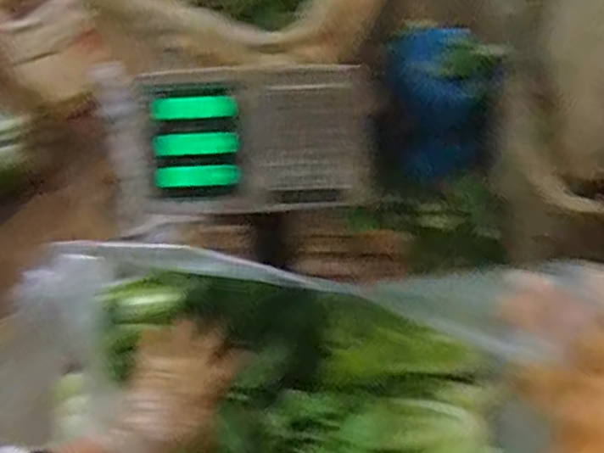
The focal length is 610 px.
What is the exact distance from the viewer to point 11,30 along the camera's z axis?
4.682ft

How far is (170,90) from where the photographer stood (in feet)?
1.99

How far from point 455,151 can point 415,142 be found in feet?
0.33

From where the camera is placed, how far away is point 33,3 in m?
1.44

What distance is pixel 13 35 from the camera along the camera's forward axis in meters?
1.44

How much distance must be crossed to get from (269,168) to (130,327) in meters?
0.21

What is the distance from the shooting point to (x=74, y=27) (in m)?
1.50

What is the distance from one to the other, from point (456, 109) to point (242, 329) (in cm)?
103.3

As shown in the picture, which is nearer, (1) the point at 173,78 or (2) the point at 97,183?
(1) the point at 173,78

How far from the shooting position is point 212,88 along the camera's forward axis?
0.62 metres

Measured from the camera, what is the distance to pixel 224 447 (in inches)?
20.10

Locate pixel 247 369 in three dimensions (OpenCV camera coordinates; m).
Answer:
(-0.051, 0.132, 0.559)

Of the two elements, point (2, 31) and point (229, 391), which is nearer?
point (229, 391)

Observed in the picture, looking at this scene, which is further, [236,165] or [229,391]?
[236,165]

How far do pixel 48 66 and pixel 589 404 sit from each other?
1.69 meters

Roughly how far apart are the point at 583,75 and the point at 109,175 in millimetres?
1202

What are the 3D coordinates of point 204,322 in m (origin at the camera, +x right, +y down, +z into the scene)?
(-0.095, 0.094, 0.590)

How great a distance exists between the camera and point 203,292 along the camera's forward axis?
601mm

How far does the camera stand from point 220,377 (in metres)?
0.56

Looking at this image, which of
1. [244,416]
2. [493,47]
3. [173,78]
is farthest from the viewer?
[493,47]

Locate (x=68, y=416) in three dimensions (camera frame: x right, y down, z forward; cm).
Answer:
(-20.5, 16.7, 53.0)

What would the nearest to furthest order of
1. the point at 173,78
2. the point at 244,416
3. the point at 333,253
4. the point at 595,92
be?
the point at 244,416 → the point at 173,78 → the point at 595,92 → the point at 333,253

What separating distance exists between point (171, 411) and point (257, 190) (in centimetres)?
23.0
